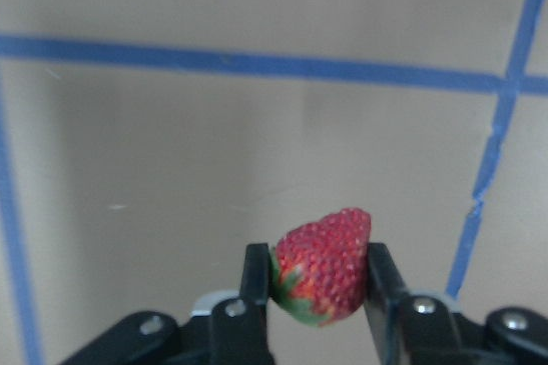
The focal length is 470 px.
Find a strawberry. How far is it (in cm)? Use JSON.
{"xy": [319, 262], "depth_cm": 13.5}
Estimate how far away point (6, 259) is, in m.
0.232
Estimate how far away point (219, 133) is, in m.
0.219
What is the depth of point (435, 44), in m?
0.214
